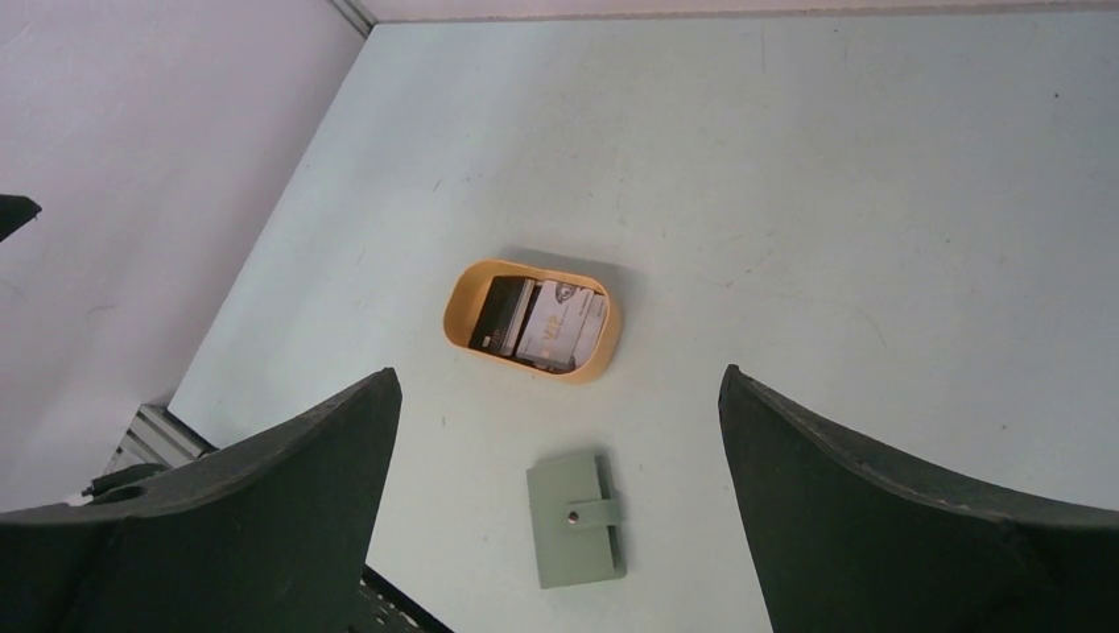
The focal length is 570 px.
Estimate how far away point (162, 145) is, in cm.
80.8
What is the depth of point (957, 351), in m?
0.429
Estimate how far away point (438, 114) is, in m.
0.805
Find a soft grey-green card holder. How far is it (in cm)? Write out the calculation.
Position in the image: (577, 513)
Edge pixels: (568, 456), (584, 582)
Size in the image = sqrt((584 - 568)**2 + (582 - 456)**2) = 127 px
Actual size ~ 10.5 cm
Depth = focal length * actual size / size in the image = 570 * 10.5 / 127 = 47.1 cm
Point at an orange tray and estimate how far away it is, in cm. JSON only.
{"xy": [467, 297], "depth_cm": 62.7}
